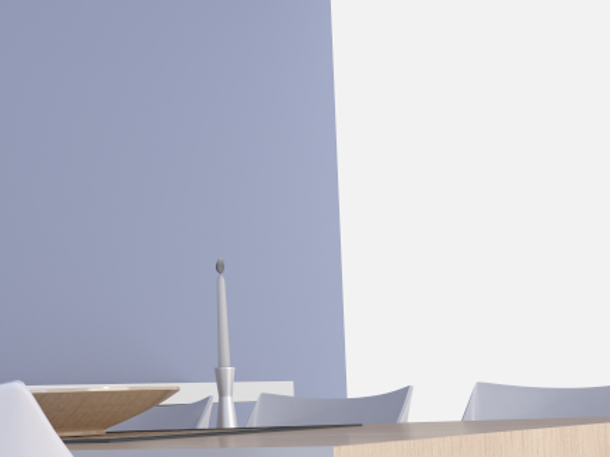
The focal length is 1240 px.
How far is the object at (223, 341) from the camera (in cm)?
250.2
